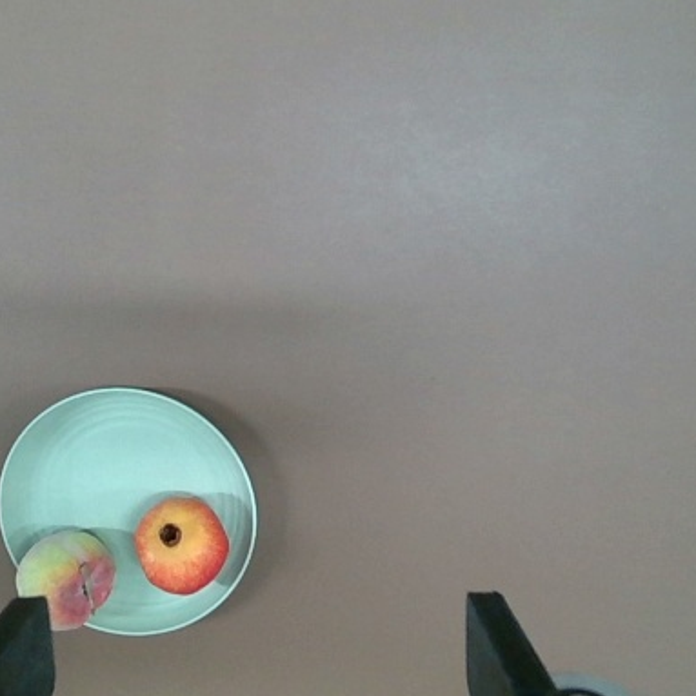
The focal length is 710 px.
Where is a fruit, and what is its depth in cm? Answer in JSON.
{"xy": [182, 542], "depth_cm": 55.1}
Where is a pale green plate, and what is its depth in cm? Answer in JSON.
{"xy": [102, 455], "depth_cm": 61.4}
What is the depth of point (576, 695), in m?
0.106
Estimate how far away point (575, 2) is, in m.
0.535
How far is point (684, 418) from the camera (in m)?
0.585
